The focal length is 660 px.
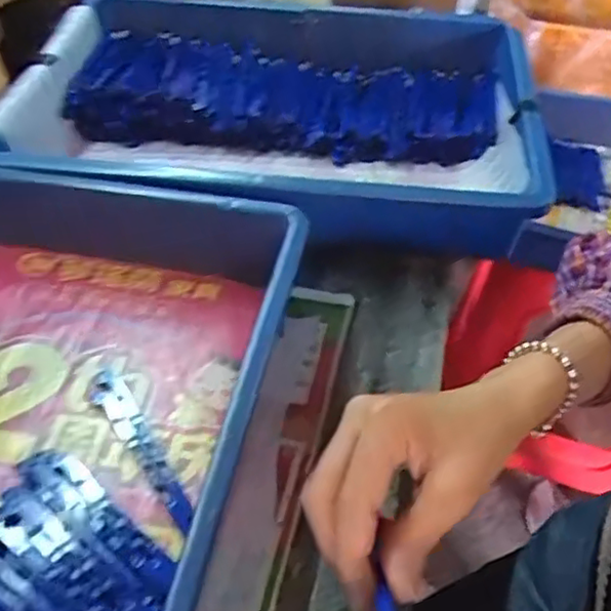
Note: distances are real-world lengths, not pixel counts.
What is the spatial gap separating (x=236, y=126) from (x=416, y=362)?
10.82 inches

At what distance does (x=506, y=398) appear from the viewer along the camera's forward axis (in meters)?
0.319

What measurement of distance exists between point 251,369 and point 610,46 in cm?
93.0

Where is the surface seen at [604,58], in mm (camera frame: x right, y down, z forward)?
(476, -393, 1030)

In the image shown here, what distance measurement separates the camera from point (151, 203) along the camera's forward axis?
479mm

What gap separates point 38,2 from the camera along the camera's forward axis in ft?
2.250

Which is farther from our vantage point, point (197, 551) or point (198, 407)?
point (198, 407)

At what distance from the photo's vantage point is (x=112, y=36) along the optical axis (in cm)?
64.9

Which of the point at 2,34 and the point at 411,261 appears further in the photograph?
the point at 2,34

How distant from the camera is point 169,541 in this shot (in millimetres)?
386

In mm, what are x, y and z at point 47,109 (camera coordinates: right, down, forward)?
(-215, -165, 570)

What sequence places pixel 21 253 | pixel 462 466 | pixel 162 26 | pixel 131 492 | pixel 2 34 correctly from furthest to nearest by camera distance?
pixel 2 34
pixel 162 26
pixel 21 253
pixel 131 492
pixel 462 466

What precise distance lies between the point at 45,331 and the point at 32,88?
0.656 ft

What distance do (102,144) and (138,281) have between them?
171mm

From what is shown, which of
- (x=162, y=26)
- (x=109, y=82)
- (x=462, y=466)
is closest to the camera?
(x=462, y=466)

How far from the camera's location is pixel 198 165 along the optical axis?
0.612m

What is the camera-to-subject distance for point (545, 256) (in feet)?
2.316

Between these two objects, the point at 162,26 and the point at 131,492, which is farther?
the point at 162,26

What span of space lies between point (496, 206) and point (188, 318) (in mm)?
238

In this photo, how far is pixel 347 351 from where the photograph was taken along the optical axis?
0.483 metres

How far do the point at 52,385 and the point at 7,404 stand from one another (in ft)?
0.094

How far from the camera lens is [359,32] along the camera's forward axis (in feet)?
2.152

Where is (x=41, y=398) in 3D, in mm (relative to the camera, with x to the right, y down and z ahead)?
(-170, 60, 441)
